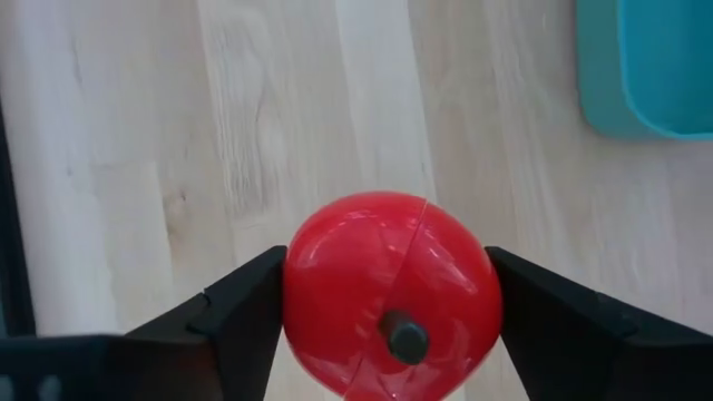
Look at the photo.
- Find the distance between the red fruit at (389, 292) and the camera. [millimeters] Number only.
= 79
- Which is at a greater distance from the camera, the spot at pixel (500, 18) or the spot at pixel (471, 323)?
= spot at pixel (500, 18)
- How far away does the spot at pixel (188, 225) sit from the point where this was shot (millimeters)? Number only.
= 242
- From the spot at pixel (500, 18), how far is the red fruit at (389, 292) (millimeters)? Number only.
= 210
